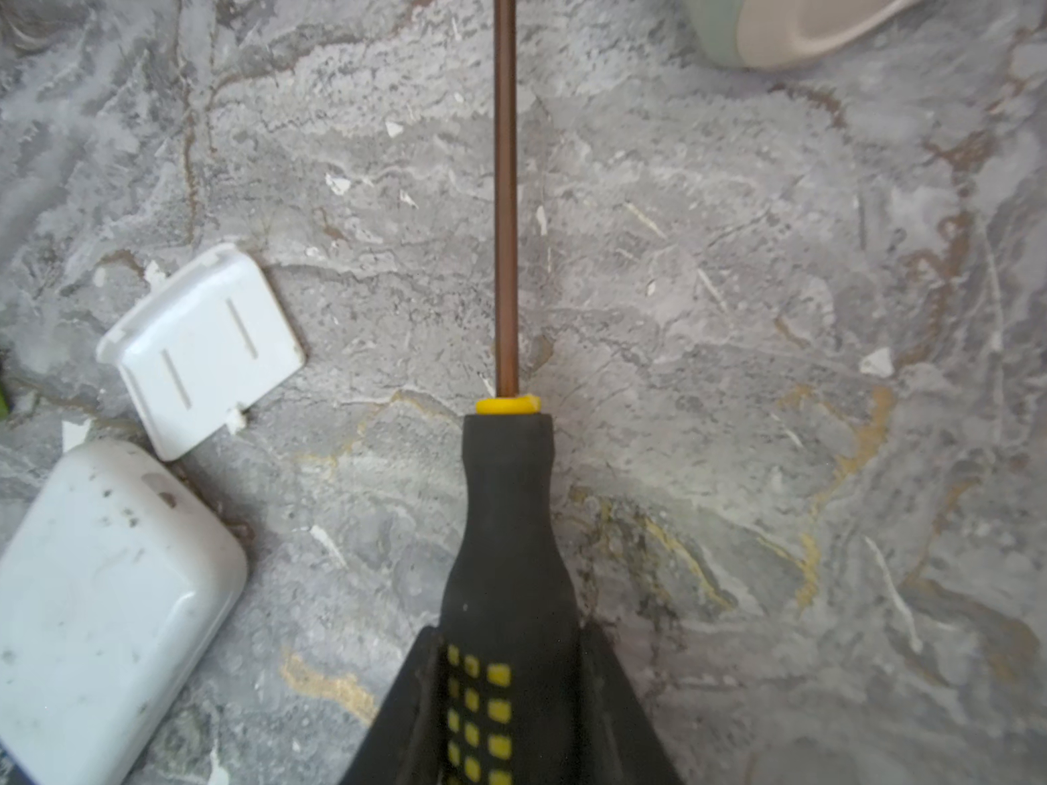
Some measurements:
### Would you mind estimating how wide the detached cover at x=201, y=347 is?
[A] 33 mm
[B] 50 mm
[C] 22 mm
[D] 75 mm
B

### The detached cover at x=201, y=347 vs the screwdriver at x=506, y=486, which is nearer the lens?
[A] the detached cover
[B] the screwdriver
B

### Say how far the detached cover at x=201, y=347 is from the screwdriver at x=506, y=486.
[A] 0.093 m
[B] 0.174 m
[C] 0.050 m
A

